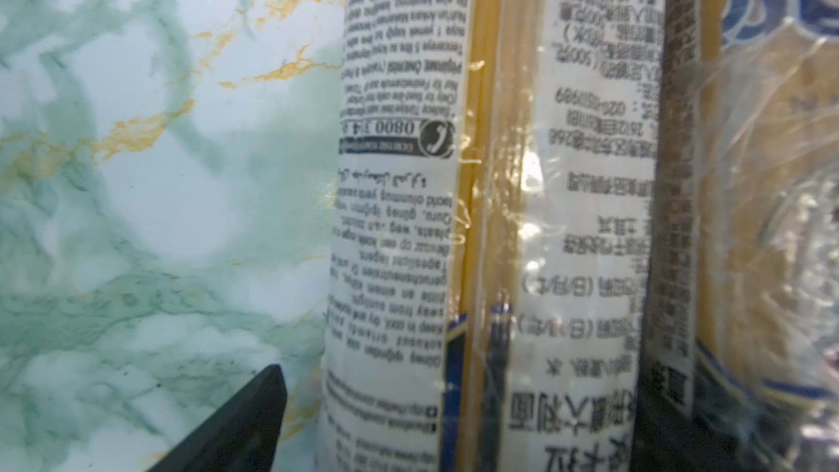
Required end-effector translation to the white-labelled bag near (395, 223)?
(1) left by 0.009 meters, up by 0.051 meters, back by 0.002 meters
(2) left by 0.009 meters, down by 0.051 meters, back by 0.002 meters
(1)
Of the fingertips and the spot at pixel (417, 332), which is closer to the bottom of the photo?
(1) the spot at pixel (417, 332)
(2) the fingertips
(2)
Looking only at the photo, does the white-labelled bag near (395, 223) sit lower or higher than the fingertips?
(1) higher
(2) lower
(1)
